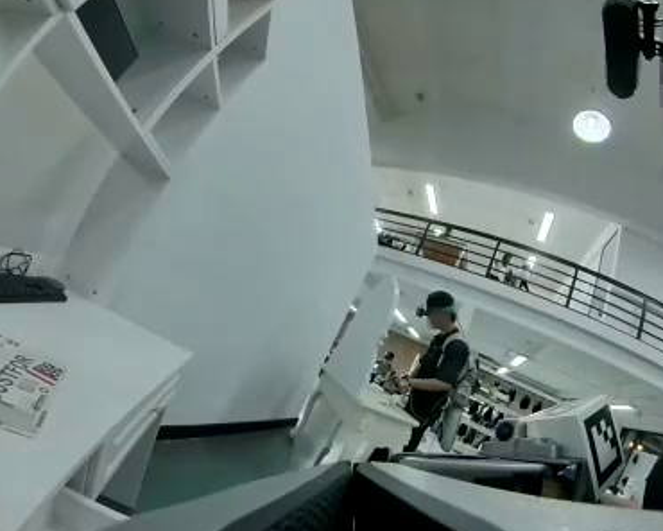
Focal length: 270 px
**Question:** Kindly provide the distance between the spot at pixel (441,176) and the spot at pixel (284,121). Give it in m.
**Answer:** 5.08 meters

**Question:** Straight-line distance, the spot at pixel (387,269) to the spot at pixel (325,314)? Give it in m.
**Answer:** 2.48 meters

**Question:** Am I right that the spot at pixel (441,176) is closer to the camera than the spot at pixel (124,311), or not?
**Answer:** no

**Question:** I want to know how far the spot at pixel (436,128) is from the camera. Give it in m.
**Answer:** 4.92 meters

**Question:** For the spot at pixel (287,196) and the spot at pixel (284,121), which is farther from the camera?
**Answer:** the spot at pixel (287,196)

